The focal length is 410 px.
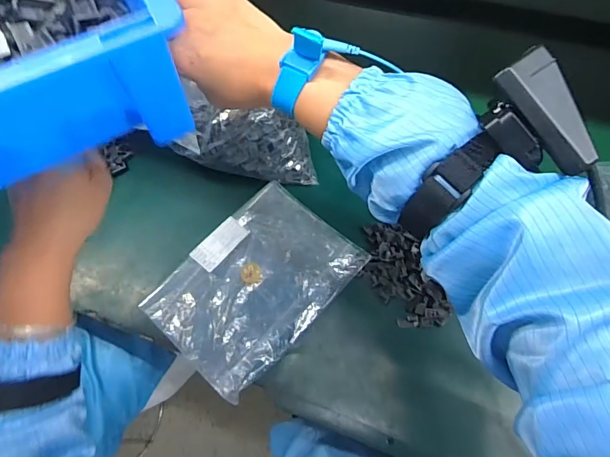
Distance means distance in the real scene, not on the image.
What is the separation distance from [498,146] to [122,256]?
0.455 m

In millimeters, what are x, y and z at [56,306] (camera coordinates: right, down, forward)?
(-185, 58, 308)

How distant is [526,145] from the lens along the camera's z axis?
8.88 inches

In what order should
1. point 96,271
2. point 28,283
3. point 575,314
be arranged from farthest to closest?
point 96,271 > point 28,283 > point 575,314

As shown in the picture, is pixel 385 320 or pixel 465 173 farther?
pixel 385 320

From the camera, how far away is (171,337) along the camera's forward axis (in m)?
0.477

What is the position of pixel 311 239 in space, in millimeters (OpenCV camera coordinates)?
(8, 13, 513)

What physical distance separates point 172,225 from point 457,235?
402 millimetres

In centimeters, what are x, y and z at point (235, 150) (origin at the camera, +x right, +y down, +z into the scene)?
(-8.5, -9.6, 50.5)

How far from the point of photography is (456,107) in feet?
0.810

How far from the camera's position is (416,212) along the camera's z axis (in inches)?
10.19

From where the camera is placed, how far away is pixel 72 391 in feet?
1.050

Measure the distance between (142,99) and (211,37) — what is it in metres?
0.119

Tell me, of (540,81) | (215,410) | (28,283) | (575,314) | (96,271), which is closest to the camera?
(575,314)

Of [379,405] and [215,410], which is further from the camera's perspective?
[215,410]

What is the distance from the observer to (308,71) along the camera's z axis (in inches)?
10.64

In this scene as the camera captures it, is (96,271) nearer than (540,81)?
No

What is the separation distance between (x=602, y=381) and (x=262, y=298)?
0.356m

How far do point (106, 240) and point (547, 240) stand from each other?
498 mm

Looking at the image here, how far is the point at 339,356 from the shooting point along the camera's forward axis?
17.78 inches

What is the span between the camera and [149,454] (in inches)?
42.29

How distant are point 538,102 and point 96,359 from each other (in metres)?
0.675

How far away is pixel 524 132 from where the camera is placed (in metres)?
0.225
